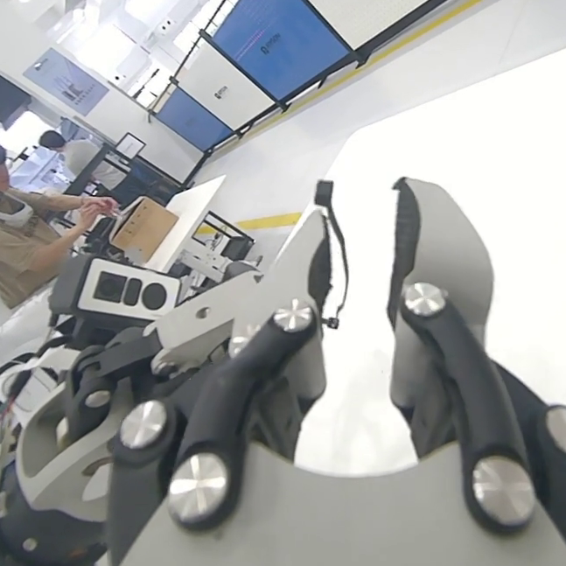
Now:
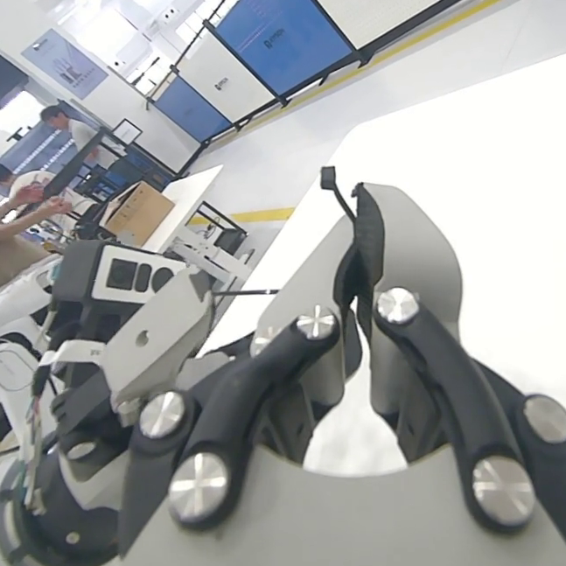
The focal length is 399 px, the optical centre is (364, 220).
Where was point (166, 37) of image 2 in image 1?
[164, 48]
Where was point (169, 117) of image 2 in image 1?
[171, 128]
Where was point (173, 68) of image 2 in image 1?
[173, 79]
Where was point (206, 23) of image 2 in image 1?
[203, 32]
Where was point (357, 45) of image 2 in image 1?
[353, 46]
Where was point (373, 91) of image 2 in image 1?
[372, 92]
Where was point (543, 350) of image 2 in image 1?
[555, 362]
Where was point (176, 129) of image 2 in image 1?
[178, 140]
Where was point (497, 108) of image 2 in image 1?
[496, 108]
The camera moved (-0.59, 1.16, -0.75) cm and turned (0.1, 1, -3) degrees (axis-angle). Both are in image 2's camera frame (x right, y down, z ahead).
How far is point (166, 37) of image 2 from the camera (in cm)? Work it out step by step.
In image 1: (164, 48)
Lens distortion: too large to triangulate
Estimated depth ≈ 473.9 cm
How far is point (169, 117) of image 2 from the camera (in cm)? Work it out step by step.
In image 1: (171, 128)
Lens distortion: small
With the camera's turn undone = (171, 128) rotated by (-0.1, -1, 3) degrees = (168, 118)
Disparity in x = 168 - 169 = -1 px, too small to triangulate
Estimated depth ≈ 485.3 cm
